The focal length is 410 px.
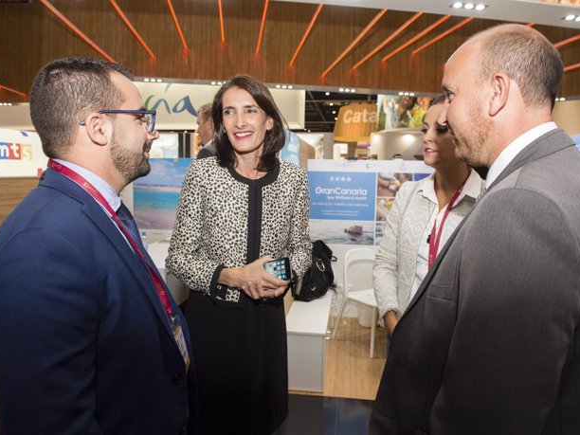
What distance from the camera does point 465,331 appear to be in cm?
77

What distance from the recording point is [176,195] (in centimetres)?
501

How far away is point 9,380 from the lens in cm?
80

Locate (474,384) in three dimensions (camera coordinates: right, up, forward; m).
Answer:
(0.34, -0.31, 0.75)

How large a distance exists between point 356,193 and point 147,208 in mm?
2619

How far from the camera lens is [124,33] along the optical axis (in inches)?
241

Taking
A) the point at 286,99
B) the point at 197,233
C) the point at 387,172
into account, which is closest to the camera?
the point at 197,233

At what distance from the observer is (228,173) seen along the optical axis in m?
1.70

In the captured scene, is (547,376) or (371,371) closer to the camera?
(547,376)

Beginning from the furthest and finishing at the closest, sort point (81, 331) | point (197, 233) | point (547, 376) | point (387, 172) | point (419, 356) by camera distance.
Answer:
point (387, 172) > point (197, 233) > point (419, 356) > point (81, 331) > point (547, 376)

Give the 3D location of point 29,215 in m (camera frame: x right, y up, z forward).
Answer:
(-0.55, 0.00, 0.86)

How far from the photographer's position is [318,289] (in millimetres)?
4269

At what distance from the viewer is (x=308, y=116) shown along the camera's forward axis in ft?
76.6

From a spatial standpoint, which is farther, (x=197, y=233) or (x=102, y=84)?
(x=197, y=233)

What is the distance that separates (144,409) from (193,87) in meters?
8.09

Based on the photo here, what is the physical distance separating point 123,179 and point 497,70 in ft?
3.28

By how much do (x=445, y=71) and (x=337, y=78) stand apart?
18.7 feet

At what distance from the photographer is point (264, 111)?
1.79 metres

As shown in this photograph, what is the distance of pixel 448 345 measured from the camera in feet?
3.00

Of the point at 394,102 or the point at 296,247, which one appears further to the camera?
the point at 394,102

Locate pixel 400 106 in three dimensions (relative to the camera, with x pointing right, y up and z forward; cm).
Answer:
(260, 261, 957)

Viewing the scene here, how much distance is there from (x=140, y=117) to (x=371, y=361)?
3570 millimetres

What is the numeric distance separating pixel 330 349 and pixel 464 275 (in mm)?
3743
